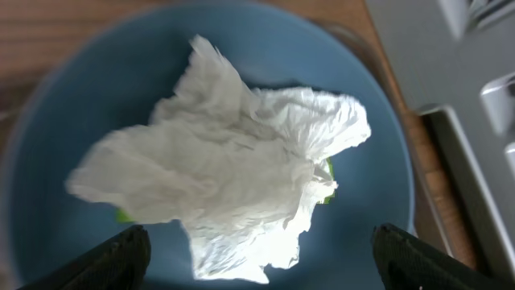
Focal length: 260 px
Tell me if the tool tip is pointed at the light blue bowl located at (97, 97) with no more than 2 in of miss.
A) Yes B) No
B
